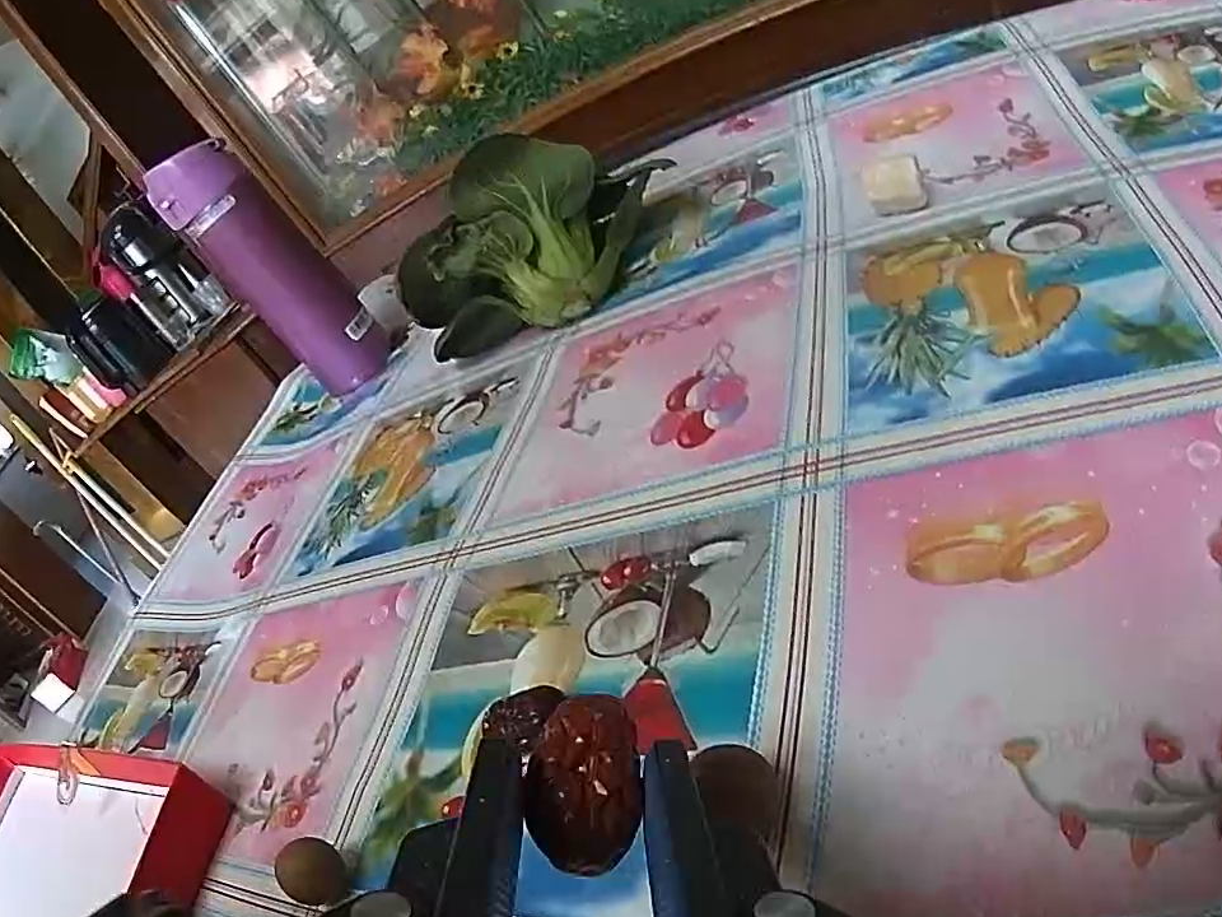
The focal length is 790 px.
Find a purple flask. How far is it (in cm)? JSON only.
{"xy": [204, 194], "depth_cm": 44.5}
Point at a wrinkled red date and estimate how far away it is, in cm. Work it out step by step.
Position in the image: (586, 803)
Opposite edges: (583, 696), (583, 874)
Apparent span = 874 - 696 = 178 px
True span ≈ 2.9 cm
Distance = focal length * true span / apparent span = 790 * 2.9 / 178 = 12.9 cm
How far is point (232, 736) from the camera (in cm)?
31.8
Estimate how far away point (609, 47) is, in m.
1.087
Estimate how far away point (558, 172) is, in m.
0.376
